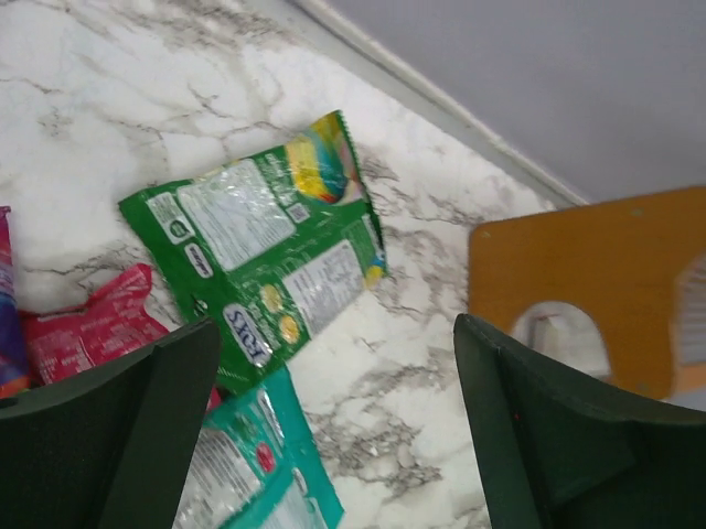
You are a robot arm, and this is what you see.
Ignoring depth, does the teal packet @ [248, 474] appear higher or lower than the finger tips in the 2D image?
Lower
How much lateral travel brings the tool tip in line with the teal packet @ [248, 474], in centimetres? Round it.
left by 6
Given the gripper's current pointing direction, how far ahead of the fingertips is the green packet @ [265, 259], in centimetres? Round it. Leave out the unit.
10
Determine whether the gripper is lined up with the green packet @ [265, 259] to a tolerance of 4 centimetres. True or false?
False
